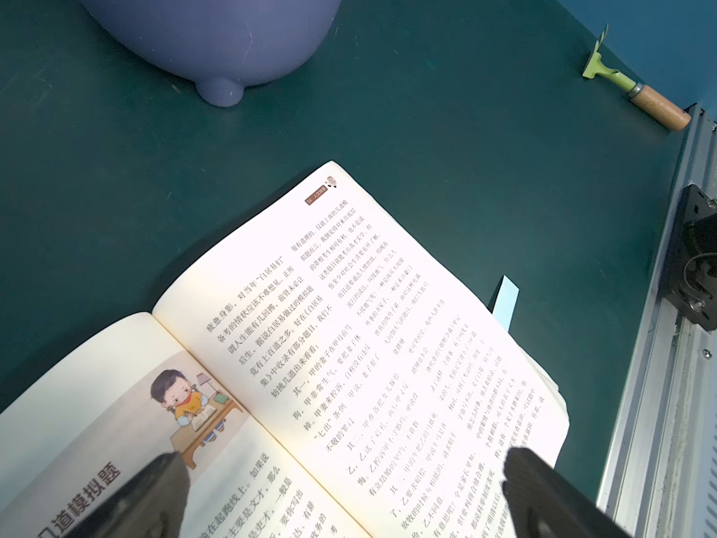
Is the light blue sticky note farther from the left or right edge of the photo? left
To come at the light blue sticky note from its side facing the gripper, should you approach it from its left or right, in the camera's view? left
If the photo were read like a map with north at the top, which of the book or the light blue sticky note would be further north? the light blue sticky note
